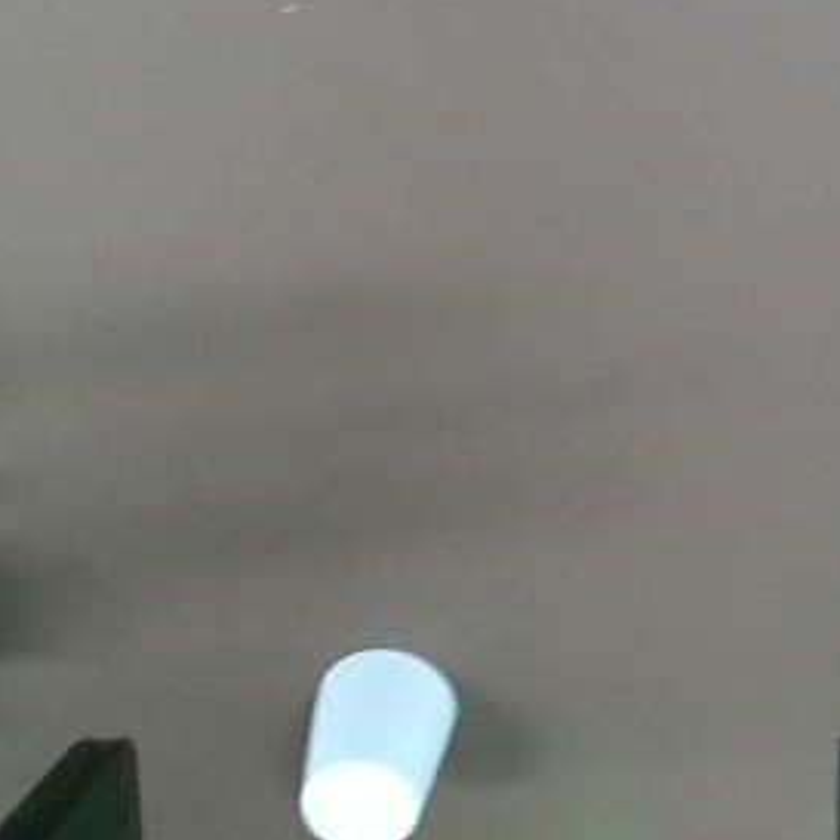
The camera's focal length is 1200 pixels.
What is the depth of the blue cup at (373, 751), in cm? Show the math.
Actual span ~ 6.9 cm
Opposite edges: (308, 735), (439, 768)
Span in the image = sqrt((439 - 308)**2 + (768 - 735)**2) = 135 px
Depth = focal length * actual span / span in the image = 1200 * 6.9 / 135 = 61.3 cm
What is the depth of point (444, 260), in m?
0.57
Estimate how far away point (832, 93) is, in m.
0.53
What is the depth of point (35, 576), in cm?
63.9
